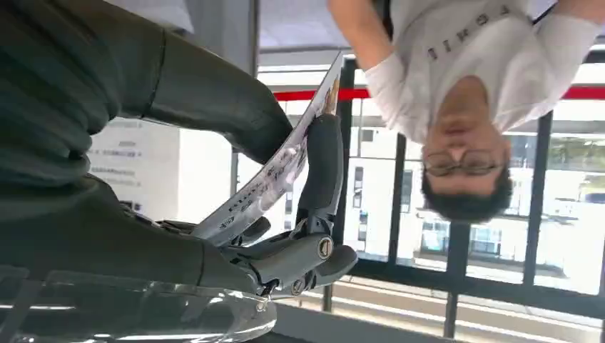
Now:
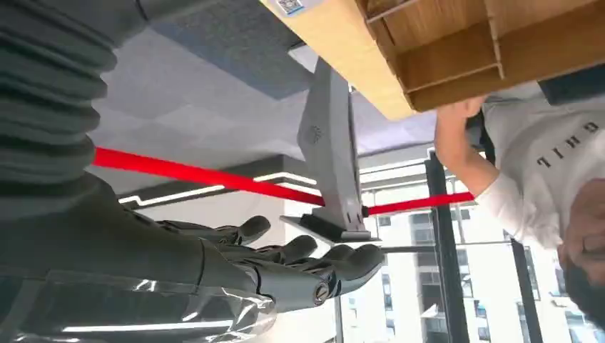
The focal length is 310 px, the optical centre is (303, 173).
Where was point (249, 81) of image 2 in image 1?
out of view
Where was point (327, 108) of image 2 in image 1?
out of view
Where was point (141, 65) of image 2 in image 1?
out of view
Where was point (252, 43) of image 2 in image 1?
out of view
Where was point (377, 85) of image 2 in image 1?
out of view
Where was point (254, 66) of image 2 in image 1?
out of view
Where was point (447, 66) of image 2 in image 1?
out of view
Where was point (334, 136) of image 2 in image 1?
out of view
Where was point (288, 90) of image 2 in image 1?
out of view
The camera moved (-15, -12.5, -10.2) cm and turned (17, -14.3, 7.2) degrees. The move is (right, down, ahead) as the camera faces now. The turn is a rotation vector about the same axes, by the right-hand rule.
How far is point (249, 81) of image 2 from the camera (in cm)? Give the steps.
Match in image 1: out of view, so can't triangulate
Depth ≈ 202.4 cm
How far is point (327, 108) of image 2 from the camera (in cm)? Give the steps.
Match in image 1: out of view, so can't triangulate
Depth ≈ 149.2 cm
